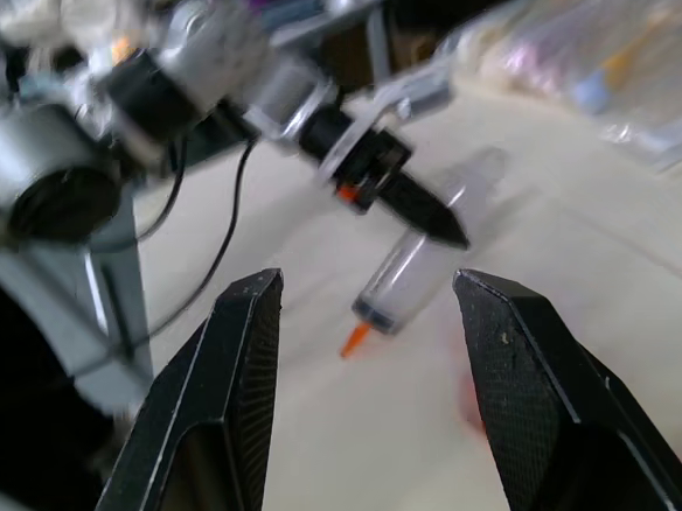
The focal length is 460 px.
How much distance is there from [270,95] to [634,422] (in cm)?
28.3

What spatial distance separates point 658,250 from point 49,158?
416 mm

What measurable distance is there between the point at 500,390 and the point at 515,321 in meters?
0.01

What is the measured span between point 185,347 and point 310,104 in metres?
0.26

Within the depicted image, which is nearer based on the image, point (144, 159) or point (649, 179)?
point (144, 159)

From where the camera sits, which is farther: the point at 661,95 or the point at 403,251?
the point at 661,95

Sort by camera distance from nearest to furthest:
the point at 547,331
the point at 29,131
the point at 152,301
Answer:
1. the point at 547,331
2. the point at 29,131
3. the point at 152,301

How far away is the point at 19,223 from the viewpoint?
0.829ft

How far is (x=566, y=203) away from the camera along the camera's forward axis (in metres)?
0.42

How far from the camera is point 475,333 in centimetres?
9.2

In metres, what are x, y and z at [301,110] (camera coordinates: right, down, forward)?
(-0.026, -0.096, 0.302)

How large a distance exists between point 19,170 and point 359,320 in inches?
9.72

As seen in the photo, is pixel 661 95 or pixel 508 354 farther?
pixel 661 95

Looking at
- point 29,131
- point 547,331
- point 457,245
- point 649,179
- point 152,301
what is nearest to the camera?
point 547,331

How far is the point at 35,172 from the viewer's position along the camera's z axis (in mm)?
242

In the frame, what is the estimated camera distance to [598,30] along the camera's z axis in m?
0.56

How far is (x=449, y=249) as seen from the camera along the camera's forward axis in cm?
32.4

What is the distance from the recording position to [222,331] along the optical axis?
69 millimetres

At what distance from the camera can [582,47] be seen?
534mm

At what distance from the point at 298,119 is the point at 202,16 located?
8.2 centimetres

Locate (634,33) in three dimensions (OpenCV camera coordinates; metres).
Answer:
(0.349, -0.265, 0.546)

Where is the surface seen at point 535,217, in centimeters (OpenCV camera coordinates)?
(17.3, -3.4, 41.2)

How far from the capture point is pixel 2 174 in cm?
24.4
